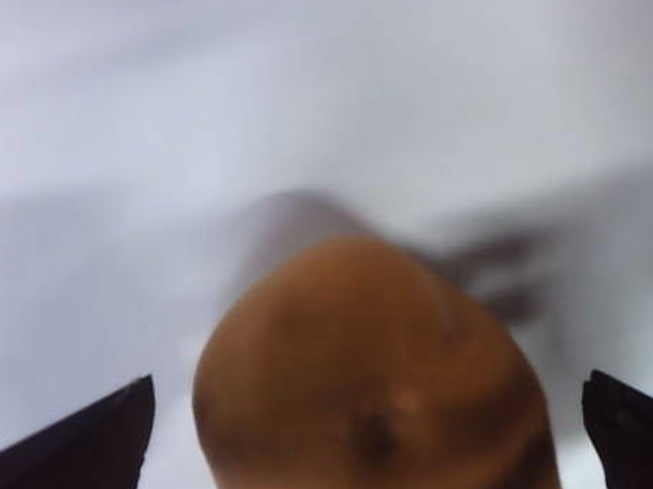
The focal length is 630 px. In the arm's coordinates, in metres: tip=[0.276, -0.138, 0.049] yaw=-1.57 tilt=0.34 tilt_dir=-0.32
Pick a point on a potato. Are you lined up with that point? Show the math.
Potato: at (383, 421)
Where the gripper would land: (371, 395)
Gap right in the image ≈ -0.002 m
Gap up in the image ≈ 0.004 m
Image right, in the arm's axes = (cos(yaw), sin(yaw)) = (cos(-1.57), sin(-1.57)) = (0.001, -1.000)
Image up, in the arm's axes = (-sin(yaw), cos(yaw)) = (1.000, 0.001)
Move = gap right × image right + gap up × image up = -0.002 × (0.001, -1.000) + 0.004 × (1.000, 0.001) = (0.004, 0.002) m
Target = tip + move = (0.276, -0.138) + (0.004, 0.002) = (0.280, -0.136) m
Length of the move = √(0.004² + 0.002²) = 0.004 m
Lined up (within 0.02 m)? 0.004 < 0.02, so yes
